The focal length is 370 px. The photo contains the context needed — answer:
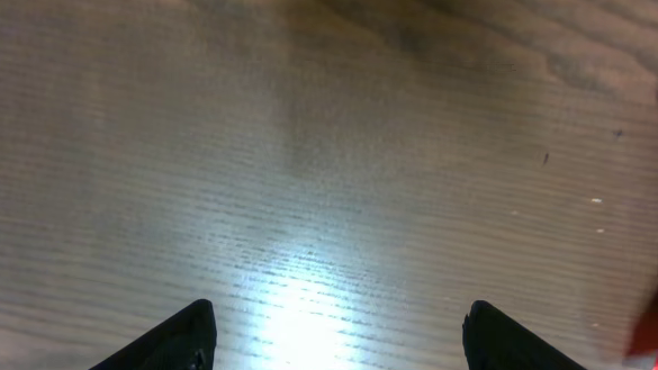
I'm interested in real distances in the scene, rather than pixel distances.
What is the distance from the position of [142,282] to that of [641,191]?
0.269 m

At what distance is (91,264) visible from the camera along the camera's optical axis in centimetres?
18.9

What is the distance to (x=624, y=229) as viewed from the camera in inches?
7.60

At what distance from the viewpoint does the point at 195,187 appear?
7.15 inches

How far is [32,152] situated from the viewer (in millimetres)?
176

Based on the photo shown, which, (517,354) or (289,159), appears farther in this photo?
(289,159)

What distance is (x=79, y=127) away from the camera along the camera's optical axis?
0.570 ft

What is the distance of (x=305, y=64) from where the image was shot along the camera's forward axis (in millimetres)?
170

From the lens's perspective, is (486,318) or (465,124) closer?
(486,318)

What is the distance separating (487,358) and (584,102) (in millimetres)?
154

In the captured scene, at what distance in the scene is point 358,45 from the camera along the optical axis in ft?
0.554

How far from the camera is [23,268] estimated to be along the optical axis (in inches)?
7.43

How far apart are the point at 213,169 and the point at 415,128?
0.331 ft

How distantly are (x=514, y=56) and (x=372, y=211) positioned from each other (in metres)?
0.101

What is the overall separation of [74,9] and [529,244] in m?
0.247

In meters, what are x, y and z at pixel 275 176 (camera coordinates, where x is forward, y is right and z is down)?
(0.181, -0.027, -0.004)

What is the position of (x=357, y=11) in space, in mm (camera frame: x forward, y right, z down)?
(166, 13, -78)

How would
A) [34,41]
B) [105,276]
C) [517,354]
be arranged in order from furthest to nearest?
[105,276]
[34,41]
[517,354]

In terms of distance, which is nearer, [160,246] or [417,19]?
[417,19]

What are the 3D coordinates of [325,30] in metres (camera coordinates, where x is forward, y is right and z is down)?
(0.167, -0.002, -0.070)

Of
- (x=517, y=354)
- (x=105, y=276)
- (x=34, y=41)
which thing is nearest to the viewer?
(x=517, y=354)

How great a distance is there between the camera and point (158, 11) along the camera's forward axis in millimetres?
164

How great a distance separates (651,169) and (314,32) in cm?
18.7
